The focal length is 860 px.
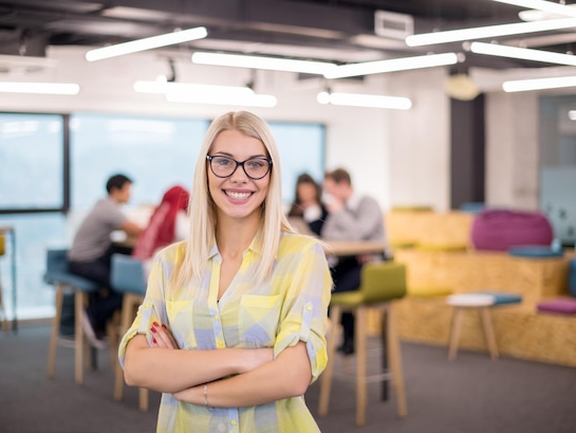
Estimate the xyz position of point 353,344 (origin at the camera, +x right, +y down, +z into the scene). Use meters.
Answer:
(0.50, 0.98, 6.64)

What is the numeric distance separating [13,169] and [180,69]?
2.37m

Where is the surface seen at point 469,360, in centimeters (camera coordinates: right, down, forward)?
(148, 117, 703)

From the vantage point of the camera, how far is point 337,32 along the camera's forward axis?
29.0ft

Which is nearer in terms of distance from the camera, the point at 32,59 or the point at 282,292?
the point at 282,292

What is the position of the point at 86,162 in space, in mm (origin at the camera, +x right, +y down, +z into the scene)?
(-2330, -622, 9916)

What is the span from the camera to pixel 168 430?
189 cm

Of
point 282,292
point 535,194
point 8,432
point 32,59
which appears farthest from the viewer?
point 535,194

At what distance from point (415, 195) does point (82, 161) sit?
465 centimetres

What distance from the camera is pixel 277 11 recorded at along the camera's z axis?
841cm

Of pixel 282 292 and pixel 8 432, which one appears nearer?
pixel 282 292

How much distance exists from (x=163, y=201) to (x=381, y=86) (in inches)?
271

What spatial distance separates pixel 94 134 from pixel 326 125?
3589mm

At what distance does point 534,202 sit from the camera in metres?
11.6

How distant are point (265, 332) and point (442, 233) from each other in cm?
782

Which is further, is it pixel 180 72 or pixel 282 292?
pixel 180 72

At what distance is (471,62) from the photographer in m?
10.0

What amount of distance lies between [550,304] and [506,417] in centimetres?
191

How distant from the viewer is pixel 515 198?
1173 cm

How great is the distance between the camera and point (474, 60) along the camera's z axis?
1005 centimetres

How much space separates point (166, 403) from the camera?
1902 millimetres

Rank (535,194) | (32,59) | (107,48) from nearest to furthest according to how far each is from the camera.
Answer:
1. (107,48)
2. (32,59)
3. (535,194)

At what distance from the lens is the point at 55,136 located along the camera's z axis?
961cm
